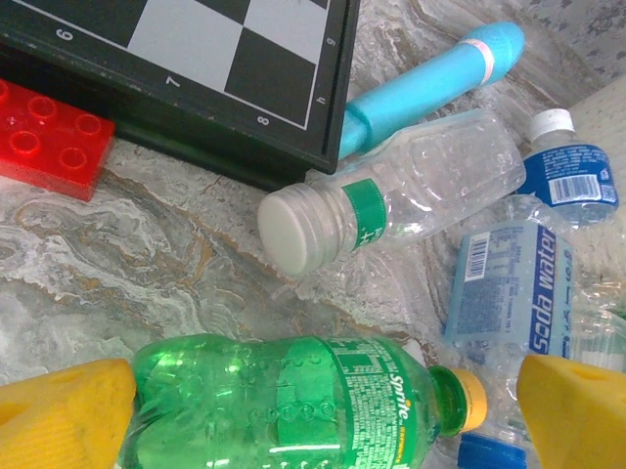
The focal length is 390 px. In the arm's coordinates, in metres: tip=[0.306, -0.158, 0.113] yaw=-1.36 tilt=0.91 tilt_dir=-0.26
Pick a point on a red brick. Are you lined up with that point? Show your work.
Red brick: at (49, 137)
Spot straight below the gripper: (260, 376)
Gap right in the image ≈ -0.078 m
Gap up in the image ≈ 0.086 m
Image right, in the arm's axes = (cos(yaw), sin(yaw)) = (cos(-1.36), sin(-1.36)) = (0.209, -0.978)
Image up, in the arm's axes = (-sin(yaw), cos(yaw)) = (0.978, 0.209)
Move = gap right × image right + gap up × image up = -0.078 × (0.209, -0.978) + 0.086 × (0.978, 0.209) = (0.068, 0.094) m
New position = tip + move = (0.306, -0.158) + (0.068, 0.094) = (0.374, -0.064) m
Distance to move = √(0.068² + 0.094²) = 0.116 m
Lined up (within 0.02 m)? 0.116 ≥ 0.02, so no
